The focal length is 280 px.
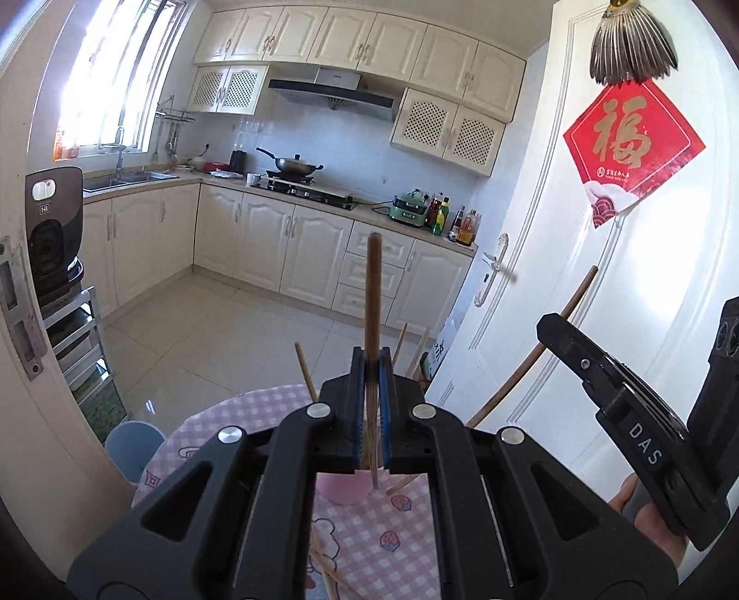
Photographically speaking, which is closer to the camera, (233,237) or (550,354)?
(550,354)

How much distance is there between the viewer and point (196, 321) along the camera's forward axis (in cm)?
153.0

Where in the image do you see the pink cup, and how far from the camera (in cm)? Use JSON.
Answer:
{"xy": [344, 493], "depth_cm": 27.6}

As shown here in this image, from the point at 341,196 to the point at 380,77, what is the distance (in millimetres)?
906

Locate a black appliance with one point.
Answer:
[51, 240]

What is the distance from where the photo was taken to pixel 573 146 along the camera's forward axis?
1.726ft

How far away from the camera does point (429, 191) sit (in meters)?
2.161

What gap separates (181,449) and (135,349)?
1321mm

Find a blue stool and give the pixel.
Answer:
(134, 443)

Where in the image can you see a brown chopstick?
[373, 286]

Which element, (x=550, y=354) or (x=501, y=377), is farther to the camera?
(x=501, y=377)

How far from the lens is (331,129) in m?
2.031

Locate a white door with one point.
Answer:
(578, 277)

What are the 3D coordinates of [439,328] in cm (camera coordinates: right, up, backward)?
(48.8, -31.9, -200.7)

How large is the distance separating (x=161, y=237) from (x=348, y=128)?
63.23 inches

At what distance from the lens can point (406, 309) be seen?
1.974 metres

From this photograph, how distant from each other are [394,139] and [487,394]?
1.719 metres

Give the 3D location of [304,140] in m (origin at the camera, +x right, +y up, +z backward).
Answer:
(-0.551, 1.176, -2.078)

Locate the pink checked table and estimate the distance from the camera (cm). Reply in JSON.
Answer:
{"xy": [259, 406], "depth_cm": 40.3}

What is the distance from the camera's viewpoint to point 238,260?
1955mm

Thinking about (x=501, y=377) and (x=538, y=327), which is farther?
(x=501, y=377)

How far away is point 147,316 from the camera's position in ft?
4.476

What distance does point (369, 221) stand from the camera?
1776 mm
